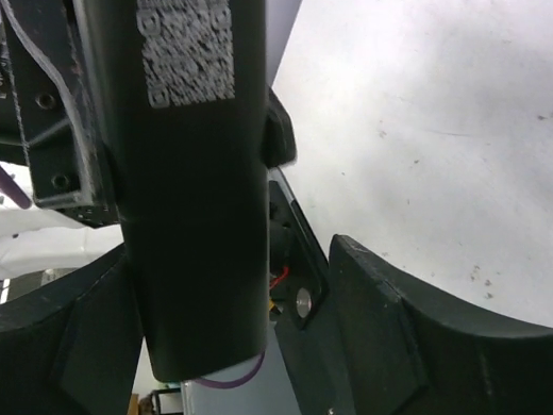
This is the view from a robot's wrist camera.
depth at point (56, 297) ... 8.5 cm
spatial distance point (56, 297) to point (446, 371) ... 7.4 cm
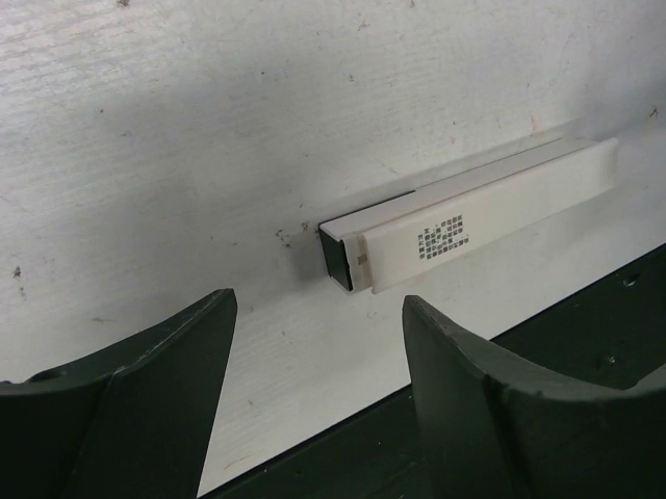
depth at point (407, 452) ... 26.4 cm
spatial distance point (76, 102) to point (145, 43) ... 3.0 cm
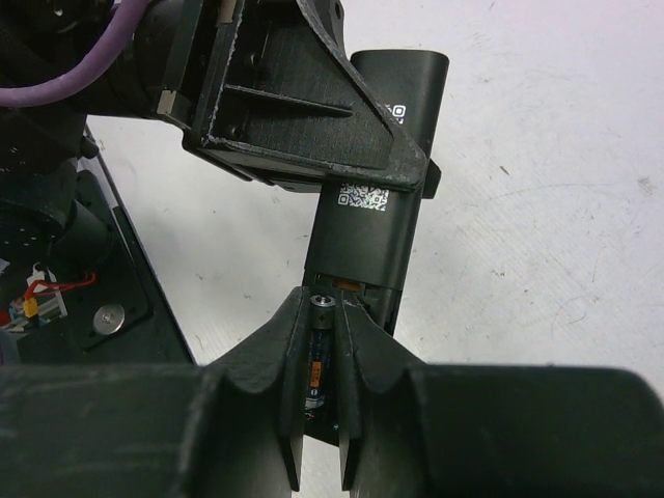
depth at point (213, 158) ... 17.6 cm
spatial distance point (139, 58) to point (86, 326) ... 27.8 cm
